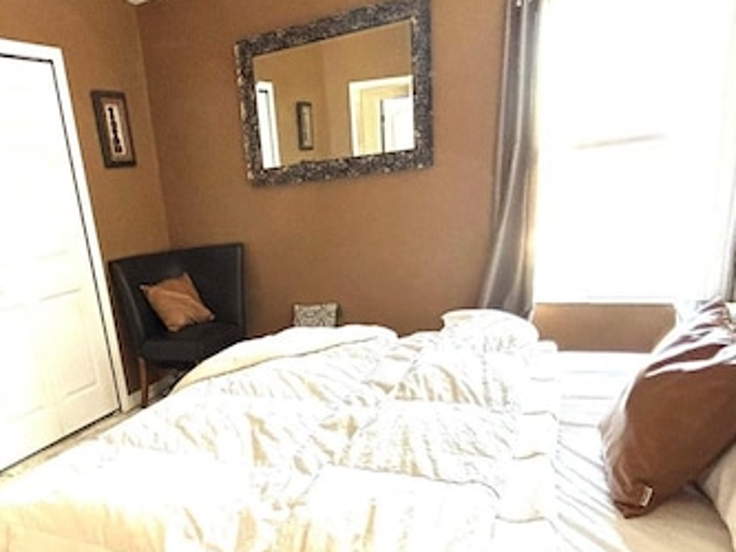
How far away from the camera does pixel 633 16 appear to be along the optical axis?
9.95 feet

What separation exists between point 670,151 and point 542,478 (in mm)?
2323

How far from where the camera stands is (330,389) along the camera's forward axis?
161cm

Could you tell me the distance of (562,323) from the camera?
3037 millimetres

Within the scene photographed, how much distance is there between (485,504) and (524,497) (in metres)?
0.09

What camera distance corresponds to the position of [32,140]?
285 cm

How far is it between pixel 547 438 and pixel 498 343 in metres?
0.68

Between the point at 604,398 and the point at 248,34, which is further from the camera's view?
the point at 248,34

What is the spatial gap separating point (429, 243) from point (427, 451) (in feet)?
7.33

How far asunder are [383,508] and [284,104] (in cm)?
296

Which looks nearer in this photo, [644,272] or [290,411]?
[290,411]

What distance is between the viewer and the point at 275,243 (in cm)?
365

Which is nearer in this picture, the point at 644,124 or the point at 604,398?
the point at 604,398

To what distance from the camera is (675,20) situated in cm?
300

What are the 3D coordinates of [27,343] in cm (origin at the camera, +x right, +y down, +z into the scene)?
(-184, 36, 271)

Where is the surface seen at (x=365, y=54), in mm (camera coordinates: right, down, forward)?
(-71, -1169, 3356)

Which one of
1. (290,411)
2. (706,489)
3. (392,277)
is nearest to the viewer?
(706,489)

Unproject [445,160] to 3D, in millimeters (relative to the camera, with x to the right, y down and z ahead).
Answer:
(358, -581, 3306)

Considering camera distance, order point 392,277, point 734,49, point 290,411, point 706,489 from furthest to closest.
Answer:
point 392,277 → point 734,49 → point 290,411 → point 706,489

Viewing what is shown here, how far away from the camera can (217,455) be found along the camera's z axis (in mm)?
1241

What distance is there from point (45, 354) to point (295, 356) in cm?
176

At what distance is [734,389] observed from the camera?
1130 mm

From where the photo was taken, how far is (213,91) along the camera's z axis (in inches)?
143
